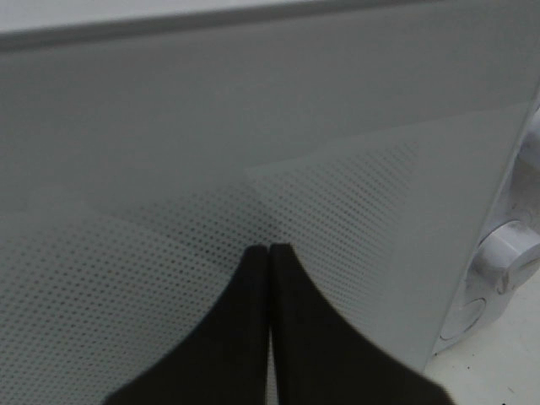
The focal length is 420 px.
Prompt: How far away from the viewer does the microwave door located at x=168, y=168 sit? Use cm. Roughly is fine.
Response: 10

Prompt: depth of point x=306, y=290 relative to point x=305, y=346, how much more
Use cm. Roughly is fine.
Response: 2

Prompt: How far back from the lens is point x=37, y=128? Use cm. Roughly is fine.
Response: 9

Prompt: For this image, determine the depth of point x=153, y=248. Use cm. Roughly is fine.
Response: 11

